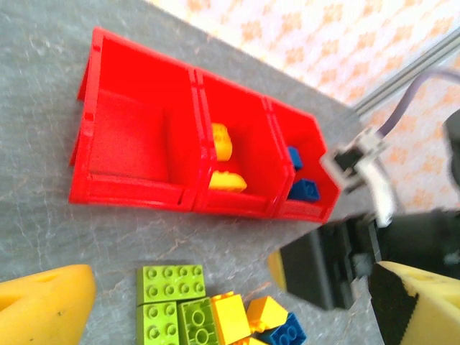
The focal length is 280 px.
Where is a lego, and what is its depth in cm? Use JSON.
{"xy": [160, 283], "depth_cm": 26.3}
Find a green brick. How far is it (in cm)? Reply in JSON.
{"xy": [157, 327], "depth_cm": 24.1}
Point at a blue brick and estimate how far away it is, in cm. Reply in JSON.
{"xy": [290, 333], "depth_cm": 31.7}
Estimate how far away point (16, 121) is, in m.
0.279
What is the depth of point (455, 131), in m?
0.159
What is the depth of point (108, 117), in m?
0.341
